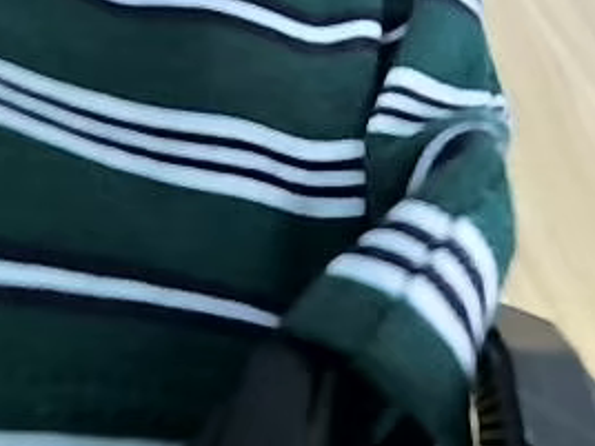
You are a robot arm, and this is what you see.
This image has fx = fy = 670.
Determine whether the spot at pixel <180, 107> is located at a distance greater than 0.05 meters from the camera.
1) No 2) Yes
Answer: 2
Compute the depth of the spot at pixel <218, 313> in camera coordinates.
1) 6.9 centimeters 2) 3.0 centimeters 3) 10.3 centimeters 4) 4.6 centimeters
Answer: 3
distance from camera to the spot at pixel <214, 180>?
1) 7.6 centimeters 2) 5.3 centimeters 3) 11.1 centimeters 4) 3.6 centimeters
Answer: 3
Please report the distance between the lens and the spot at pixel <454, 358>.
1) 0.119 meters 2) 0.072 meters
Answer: 2
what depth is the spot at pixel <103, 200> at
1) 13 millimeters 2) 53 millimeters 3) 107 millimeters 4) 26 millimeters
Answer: 3
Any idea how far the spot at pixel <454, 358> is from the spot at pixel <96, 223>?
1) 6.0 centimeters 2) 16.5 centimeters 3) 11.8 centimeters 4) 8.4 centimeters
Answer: 1
